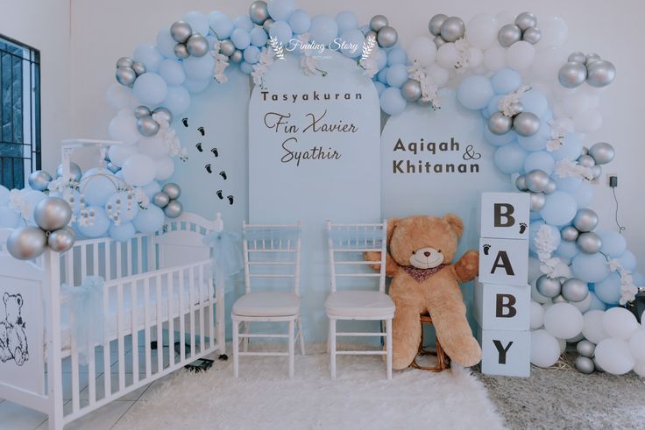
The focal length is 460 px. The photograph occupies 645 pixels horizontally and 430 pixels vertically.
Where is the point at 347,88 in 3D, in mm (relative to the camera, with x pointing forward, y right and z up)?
(3023, 163, 821)

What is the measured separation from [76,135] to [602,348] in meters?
3.68

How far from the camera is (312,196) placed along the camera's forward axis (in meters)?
3.07

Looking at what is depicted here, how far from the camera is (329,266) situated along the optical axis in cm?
300

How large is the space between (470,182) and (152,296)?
2081 mm

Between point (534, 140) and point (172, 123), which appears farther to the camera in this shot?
point (172, 123)

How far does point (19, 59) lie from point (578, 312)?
3.80m

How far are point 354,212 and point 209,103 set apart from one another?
4.03ft

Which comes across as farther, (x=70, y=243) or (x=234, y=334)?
(x=234, y=334)

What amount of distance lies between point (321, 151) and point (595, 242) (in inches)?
68.3

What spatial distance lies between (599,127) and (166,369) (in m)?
3.01

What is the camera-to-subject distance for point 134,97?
2.85 m

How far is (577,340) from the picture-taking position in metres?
2.97

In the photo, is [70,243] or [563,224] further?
[563,224]

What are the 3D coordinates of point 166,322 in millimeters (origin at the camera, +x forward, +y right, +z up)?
(3211, -1081, -745)

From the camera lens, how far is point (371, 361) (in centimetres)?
284

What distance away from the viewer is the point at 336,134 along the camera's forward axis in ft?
10.0

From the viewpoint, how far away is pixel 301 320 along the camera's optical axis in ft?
10.2

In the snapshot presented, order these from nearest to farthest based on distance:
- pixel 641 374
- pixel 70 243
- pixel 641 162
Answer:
pixel 70 243
pixel 641 374
pixel 641 162

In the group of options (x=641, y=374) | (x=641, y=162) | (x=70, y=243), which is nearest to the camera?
(x=70, y=243)

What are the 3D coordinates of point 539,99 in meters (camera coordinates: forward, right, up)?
(2.65, 1.24, 0.66)

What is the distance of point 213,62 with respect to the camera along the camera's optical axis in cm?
282

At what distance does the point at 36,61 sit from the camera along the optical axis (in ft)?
10.2
